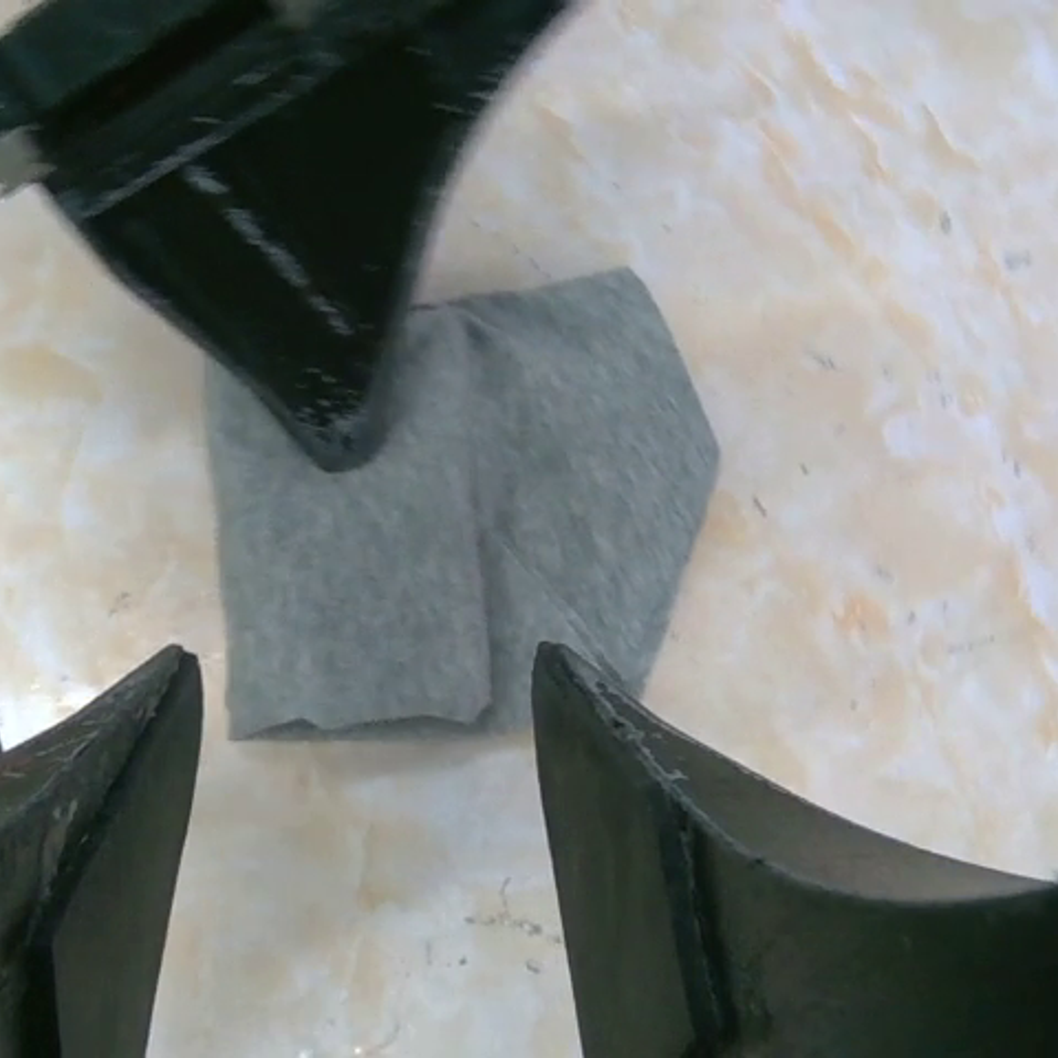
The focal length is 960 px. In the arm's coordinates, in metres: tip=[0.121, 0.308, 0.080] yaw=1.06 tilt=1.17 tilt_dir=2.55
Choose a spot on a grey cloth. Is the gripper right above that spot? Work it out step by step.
Grey cloth: pixel (499, 541)
Spot straight below the gripper: (331, 699)
Offset right in the picture ≈ 0.042 m
Offset up in the picture ≈ 0.040 m
Picture right, in the arm's axes = (cos(yaw), sin(yaw)) = (cos(1.06), sin(1.06)) = (0.489, 0.872)
Picture up, in the arm's axes = (-sin(yaw), cos(yaw)) = (-0.872, 0.489)
Move = offset right · picture right + offset up · picture up = 0.042 · (0.489, 0.872) + 0.040 · (-0.872, 0.489) = (-0.014, 0.056) m
Target = tip + move = (0.121, 0.308) + (-0.014, 0.056) = (0.107, 0.364) m
Distance to move = √((-0.014)² + 0.056²) = 0.058 m
Lined up (within 0.02 m)? 0.058 ≥ 0.02, so no
